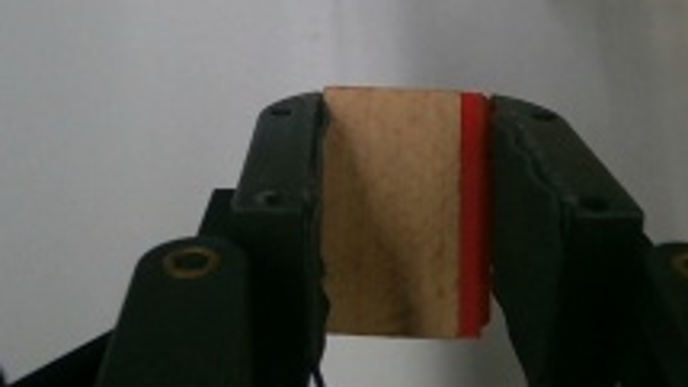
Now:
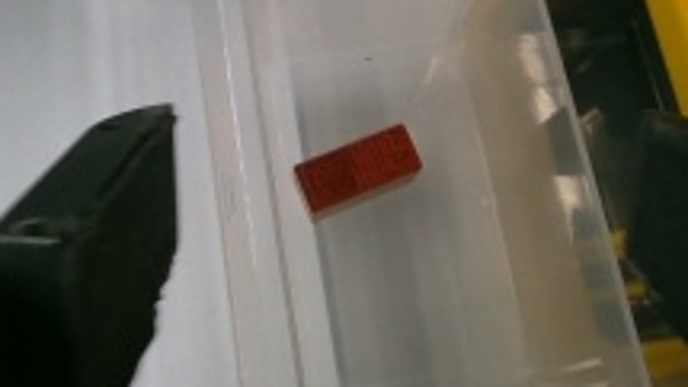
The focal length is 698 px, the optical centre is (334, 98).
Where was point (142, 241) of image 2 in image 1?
on the gripper
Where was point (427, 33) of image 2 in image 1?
out of view
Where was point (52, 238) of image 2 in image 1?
on the gripper
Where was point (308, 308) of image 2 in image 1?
out of view
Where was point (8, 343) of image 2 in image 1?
on the gripper
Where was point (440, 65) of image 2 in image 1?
out of view
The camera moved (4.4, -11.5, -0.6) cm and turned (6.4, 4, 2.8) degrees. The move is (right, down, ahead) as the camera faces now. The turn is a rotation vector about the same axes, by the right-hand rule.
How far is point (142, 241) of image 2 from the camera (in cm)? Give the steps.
Match in image 1: it moves with the camera, so can't triangulate
Estimated depth ≈ 8.6 cm
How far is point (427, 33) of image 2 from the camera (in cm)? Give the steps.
Match in image 1: out of view, so can't triangulate
Estimated depth ≈ 22.4 cm
